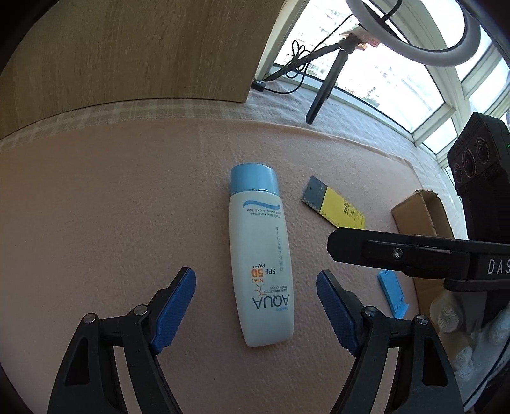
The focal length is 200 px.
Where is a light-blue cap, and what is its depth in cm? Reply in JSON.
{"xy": [254, 179], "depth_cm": 15.5}
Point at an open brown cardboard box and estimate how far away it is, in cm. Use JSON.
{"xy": [421, 217], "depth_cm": 21.7}
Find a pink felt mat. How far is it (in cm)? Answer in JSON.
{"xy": [111, 207], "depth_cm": 12.8}
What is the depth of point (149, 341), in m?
0.055
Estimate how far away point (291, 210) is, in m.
0.192
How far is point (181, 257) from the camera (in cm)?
13.5
